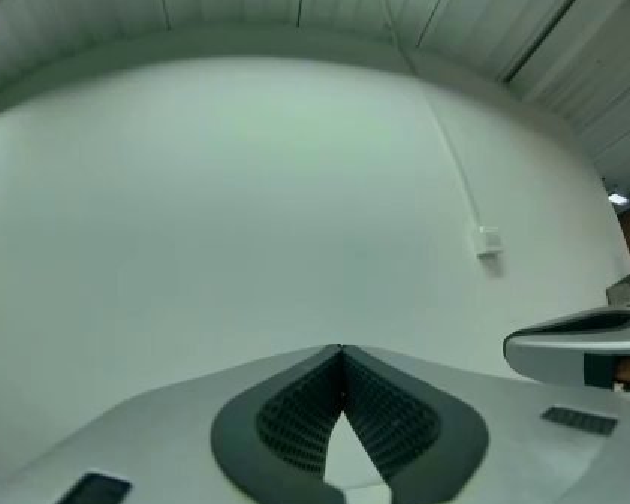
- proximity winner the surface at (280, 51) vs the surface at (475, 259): the surface at (475, 259)
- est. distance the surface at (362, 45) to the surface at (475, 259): 1.247 m
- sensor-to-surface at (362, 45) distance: 0.945 m
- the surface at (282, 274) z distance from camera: 0.534 m
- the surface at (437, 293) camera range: 0.554 m
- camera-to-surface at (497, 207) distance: 0.686 m
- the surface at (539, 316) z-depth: 0.568 m
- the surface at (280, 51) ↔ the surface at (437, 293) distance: 1.201 m
